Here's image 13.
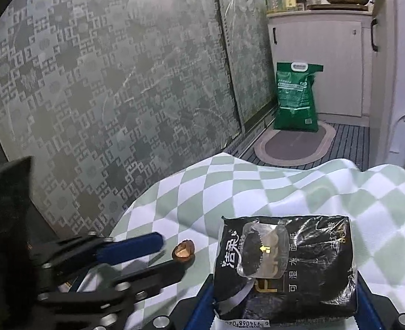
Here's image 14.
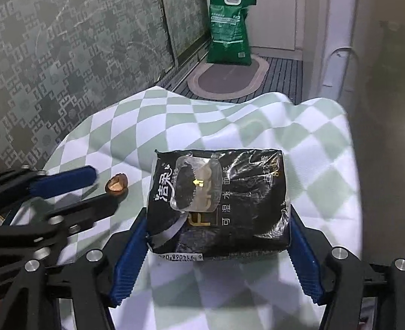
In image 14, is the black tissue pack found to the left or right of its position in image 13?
left

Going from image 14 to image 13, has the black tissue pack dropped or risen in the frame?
dropped

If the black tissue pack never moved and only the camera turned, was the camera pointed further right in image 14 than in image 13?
yes

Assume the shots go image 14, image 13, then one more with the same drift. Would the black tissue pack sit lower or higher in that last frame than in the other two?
lower

